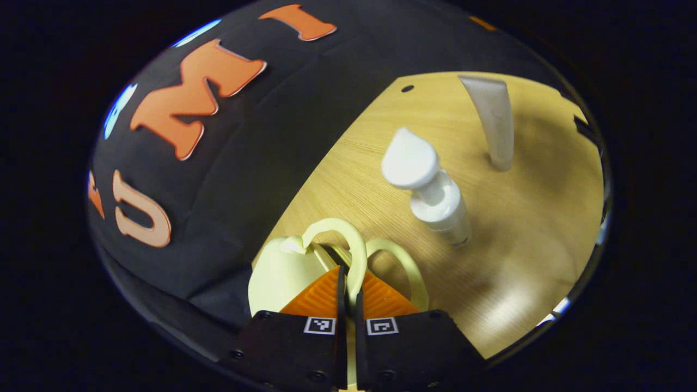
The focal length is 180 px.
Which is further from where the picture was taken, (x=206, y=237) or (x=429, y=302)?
(x=206, y=237)

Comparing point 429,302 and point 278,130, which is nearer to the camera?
point 429,302

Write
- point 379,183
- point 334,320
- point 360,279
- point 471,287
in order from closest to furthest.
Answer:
point 334,320
point 360,279
point 471,287
point 379,183

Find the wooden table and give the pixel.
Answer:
(354, 179)

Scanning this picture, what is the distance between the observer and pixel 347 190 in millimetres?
466

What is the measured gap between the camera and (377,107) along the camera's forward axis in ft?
1.904

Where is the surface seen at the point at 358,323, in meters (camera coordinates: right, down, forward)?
(0.005, 0.069, 0.065)

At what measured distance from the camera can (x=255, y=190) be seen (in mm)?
567

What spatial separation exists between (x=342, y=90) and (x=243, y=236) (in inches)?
28.63

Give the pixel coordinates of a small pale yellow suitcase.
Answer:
(277, 267)

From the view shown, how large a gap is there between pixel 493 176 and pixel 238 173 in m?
0.671

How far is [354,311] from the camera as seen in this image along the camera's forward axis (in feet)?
0.268

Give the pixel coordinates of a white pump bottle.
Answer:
(438,204)

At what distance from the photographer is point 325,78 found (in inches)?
15.55

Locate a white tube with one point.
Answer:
(495,120)

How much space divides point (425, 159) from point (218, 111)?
54.4 cm

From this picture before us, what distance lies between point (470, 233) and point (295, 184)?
0.579 meters

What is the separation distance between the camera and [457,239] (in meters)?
0.171

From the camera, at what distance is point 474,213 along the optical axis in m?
0.209

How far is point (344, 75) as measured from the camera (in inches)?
16.24

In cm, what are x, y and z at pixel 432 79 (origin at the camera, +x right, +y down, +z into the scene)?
(30.7, -49.1, 42.7)
